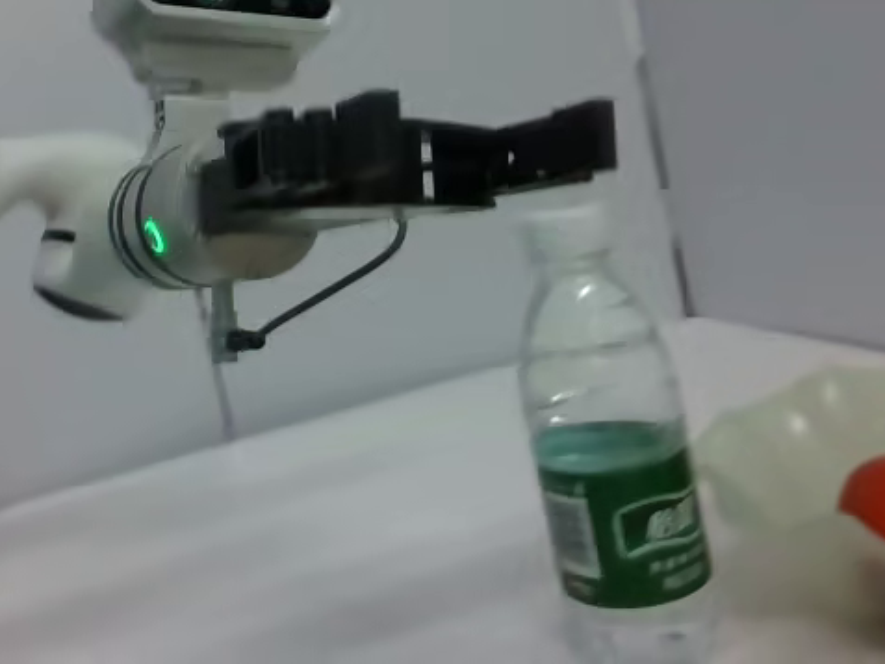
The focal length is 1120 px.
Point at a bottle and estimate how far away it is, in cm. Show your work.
Location: (603, 414)
Edges: (534, 454), (685, 424)
Apparent size = sqrt((685 - 534)**2 + (454 - 424)**2) = 154 px
True size ~ 5.7 cm
Depth = focal length * true size / apparent size = 1120 * 5.7 / 154 = 41.5 cm
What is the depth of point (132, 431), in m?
0.867
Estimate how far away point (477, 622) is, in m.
0.493
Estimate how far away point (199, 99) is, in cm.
46.7
